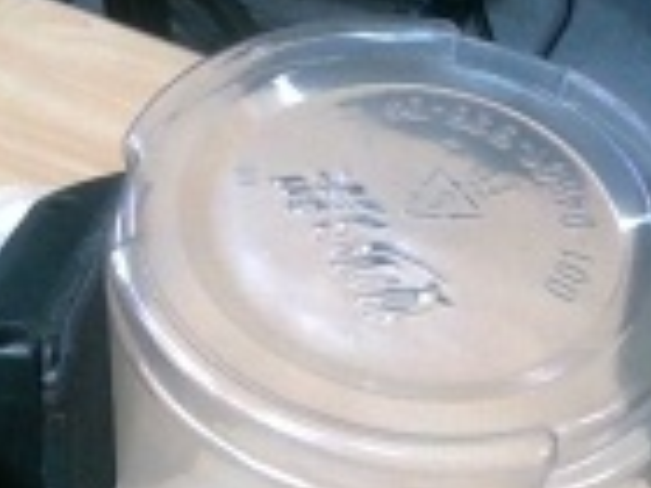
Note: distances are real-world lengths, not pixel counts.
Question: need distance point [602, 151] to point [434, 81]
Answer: 0.7 inches

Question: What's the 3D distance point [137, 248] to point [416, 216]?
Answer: 0.9 inches

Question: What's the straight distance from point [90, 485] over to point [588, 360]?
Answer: 1.6 inches

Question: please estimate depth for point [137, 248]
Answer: 3.3 inches

